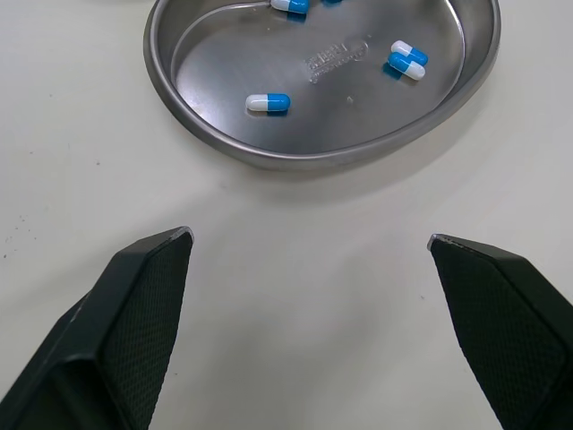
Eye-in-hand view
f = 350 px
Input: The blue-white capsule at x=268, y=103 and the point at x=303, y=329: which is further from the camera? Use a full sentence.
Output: Of the blue-white capsule at x=268, y=103 and the point at x=303, y=329, the one with the larger depth is the blue-white capsule at x=268, y=103.
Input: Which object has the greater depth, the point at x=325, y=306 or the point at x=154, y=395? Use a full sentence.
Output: When the point at x=325, y=306 and the point at x=154, y=395 are compared by camera distance, the farther is the point at x=325, y=306.
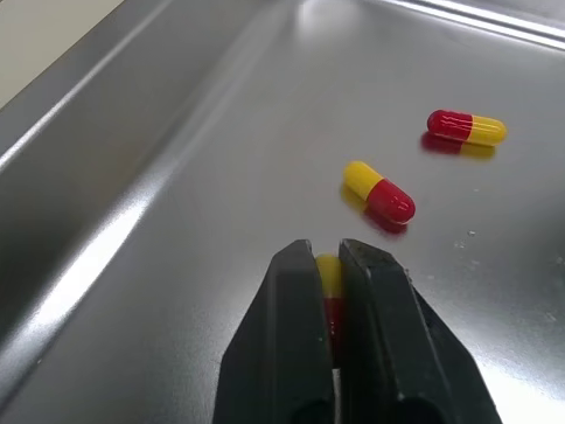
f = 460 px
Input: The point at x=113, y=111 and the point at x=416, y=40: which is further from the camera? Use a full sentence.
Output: Of the point at x=113, y=111 and the point at x=416, y=40, the one with the larger depth is the point at x=416, y=40.
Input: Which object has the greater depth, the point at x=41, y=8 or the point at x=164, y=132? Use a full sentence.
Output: When the point at x=41, y=8 and the point at x=164, y=132 are compared by camera distance, the farther is the point at x=41, y=8.
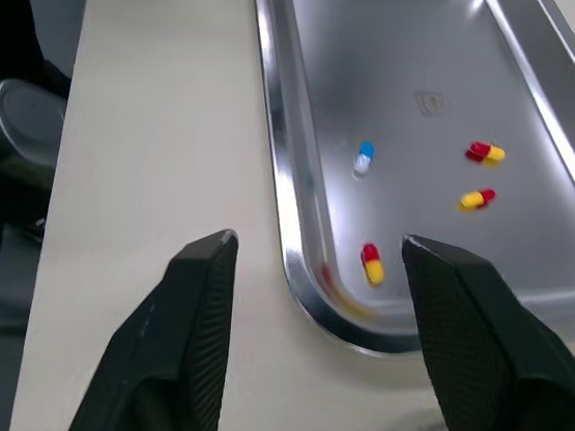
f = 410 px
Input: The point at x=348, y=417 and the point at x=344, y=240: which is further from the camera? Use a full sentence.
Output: Of the point at x=348, y=417 and the point at x=344, y=240, the one with the larger depth is the point at x=344, y=240.
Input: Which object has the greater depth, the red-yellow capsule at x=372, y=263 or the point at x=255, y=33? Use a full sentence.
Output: When the red-yellow capsule at x=372, y=263 and the point at x=255, y=33 are compared by camera distance, the farther is the point at x=255, y=33.
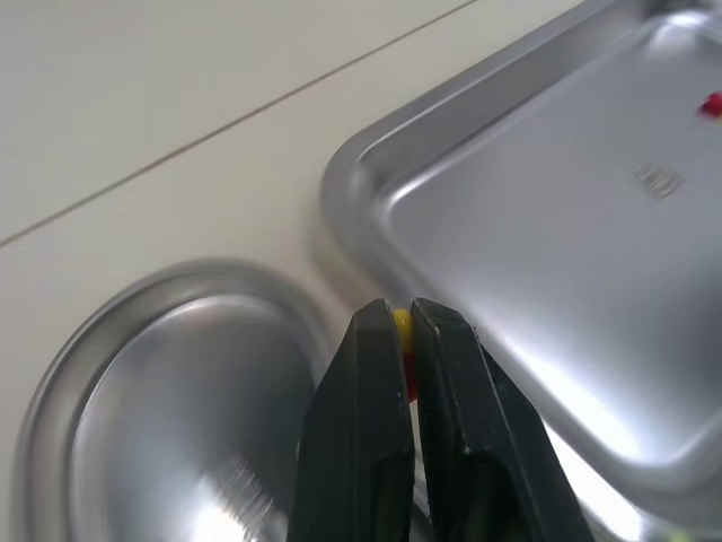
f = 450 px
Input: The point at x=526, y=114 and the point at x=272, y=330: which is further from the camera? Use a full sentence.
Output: Of the point at x=526, y=114 and the point at x=272, y=330, the one with the larger depth is the point at x=526, y=114.
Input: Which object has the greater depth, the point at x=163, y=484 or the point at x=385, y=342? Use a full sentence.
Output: When the point at x=163, y=484 and the point at x=385, y=342 are compared by camera distance, the farther is the point at x=163, y=484.
